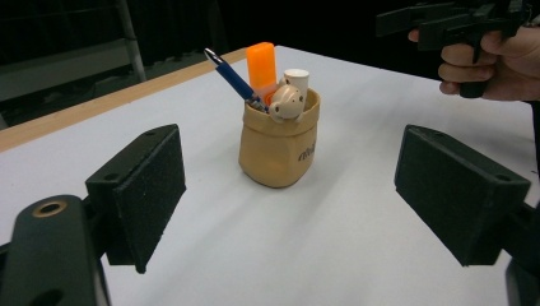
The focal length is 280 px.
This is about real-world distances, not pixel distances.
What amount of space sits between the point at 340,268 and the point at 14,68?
177.9 cm

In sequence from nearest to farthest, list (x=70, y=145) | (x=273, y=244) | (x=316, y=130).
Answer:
1. (x=273, y=244)
2. (x=316, y=130)
3. (x=70, y=145)

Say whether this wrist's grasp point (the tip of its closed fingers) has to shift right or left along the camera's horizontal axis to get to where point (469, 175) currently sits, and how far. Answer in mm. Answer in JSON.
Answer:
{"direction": "right", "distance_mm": 45}

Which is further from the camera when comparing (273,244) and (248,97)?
(248,97)

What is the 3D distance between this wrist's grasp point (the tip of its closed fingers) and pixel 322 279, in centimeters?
13.1

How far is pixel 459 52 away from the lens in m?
0.288

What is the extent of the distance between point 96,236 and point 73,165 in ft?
0.947

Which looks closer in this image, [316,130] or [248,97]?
[248,97]

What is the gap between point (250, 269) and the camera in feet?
0.677

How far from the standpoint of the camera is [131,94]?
47.9 centimetres

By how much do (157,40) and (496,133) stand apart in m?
2.445

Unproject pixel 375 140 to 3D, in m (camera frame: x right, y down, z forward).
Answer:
(0.133, -0.016, 0.350)

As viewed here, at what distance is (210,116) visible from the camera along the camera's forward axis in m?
0.391

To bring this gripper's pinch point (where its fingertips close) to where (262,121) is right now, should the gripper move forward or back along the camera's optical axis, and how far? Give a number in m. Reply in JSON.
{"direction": "forward", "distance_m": 0.130}

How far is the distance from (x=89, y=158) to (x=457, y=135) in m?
0.455

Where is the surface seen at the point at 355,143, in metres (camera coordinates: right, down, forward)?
(0.108, -0.012, 0.346)

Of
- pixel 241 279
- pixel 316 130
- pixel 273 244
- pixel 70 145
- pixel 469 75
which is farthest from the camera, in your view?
pixel 70 145

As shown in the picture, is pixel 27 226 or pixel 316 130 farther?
pixel 316 130

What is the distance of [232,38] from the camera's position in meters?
1.478

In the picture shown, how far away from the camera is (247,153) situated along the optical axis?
0.882 feet

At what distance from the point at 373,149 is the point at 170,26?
2.428 metres

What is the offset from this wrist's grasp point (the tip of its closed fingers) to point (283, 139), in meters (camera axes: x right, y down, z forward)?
(0.002, -0.014, 0.133)

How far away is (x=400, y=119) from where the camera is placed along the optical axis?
39.7cm

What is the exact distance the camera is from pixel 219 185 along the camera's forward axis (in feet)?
0.915

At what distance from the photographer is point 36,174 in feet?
0.932

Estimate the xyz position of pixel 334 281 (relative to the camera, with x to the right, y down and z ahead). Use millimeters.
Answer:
(47, 93, 200)

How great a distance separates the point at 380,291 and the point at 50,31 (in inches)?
84.95
